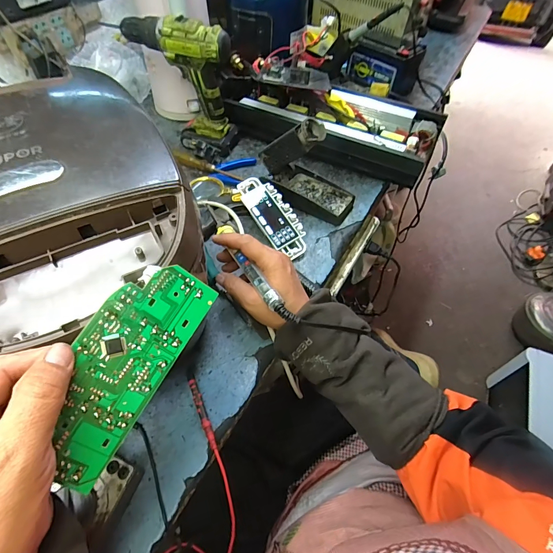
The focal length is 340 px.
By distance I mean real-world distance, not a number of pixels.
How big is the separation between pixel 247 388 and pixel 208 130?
1.683 feet

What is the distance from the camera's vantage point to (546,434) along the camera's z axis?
0.96 metres

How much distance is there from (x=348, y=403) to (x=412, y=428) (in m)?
0.07

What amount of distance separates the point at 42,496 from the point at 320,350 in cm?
28.8

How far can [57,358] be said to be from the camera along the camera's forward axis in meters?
0.20

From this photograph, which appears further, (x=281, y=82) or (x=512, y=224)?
(x=512, y=224)

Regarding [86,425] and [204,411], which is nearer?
[86,425]

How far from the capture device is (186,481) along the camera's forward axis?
357 millimetres

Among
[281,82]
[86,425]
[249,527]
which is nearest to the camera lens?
[86,425]

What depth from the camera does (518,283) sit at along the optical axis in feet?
5.26

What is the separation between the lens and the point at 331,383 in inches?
16.48

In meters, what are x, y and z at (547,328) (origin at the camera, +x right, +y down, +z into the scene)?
(0.997, 0.191, 1.293)

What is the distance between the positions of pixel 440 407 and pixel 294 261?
27.6cm

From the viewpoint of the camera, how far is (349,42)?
76.8 cm

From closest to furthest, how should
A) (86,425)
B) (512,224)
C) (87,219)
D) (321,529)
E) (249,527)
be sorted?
(86,425) → (87,219) → (321,529) → (249,527) → (512,224)

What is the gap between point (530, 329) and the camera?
1341 millimetres

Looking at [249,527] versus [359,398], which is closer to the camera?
[359,398]

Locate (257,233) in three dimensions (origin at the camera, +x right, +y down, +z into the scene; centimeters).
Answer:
(-3.3, -7.3, 57.6)

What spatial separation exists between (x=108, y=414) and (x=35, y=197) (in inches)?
6.66

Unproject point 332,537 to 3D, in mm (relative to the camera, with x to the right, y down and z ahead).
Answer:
(56, 267, 347)

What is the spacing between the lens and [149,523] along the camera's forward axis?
0.33 m

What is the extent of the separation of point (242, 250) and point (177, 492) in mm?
274

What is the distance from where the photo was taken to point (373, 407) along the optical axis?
0.39 metres
